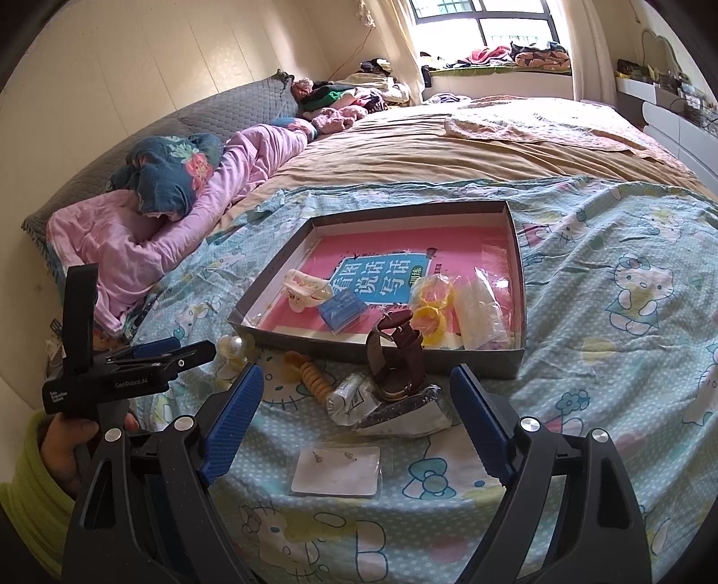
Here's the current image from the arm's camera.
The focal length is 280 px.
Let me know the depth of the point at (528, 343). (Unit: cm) approx. 19.9 cm
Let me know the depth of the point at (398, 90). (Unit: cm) approx. 185.1 cm
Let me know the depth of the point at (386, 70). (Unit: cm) approx. 193.9 cm
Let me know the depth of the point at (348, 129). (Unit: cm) approx. 135.8 cm
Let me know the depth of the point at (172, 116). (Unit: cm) approx. 115.5 cm
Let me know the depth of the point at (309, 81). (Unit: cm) approx. 172.7 cm
